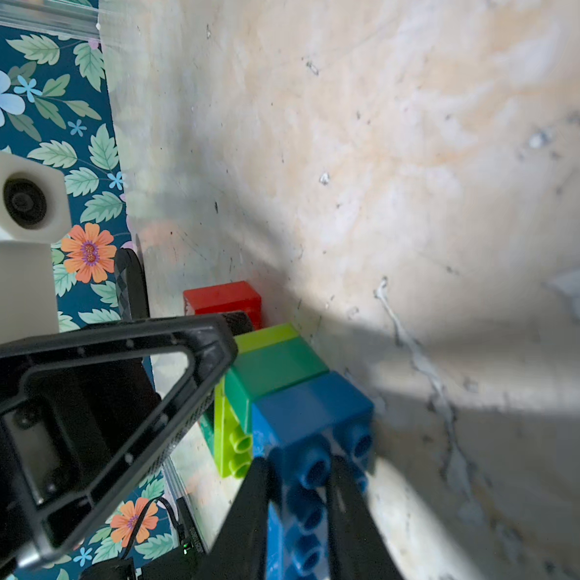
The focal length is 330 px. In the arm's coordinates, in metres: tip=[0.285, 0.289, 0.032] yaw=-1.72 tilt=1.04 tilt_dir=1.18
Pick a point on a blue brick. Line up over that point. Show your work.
Blue brick: at (307, 412)
Spot straight below the gripper: (356, 442)
Error right in the picture ≈ 0.000 m
Error up in the picture ≈ 0.016 m
Picture right, in the arm's axes = (cos(yaw), sin(yaw)) = (cos(-1.72), sin(-1.72)) = (-0.149, -0.989)
Picture up, in the arm's axes = (-sin(yaw), cos(yaw)) = (0.989, -0.149)
Move = error right × picture right + error up × picture up = 0.000 × (-0.149, -0.989) + 0.016 × (0.989, -0.149) = (0.016, -0.002) m
Goal = tip + move = (0.285, 0.289) + (0.016, -0.002) = (0.301, 0.287) m
Length of the move = √(0.016² + (-0.002)²) = 0.016 m
Lined up before moving (within 0.02 m)? 0.016 < 0.02, so yes
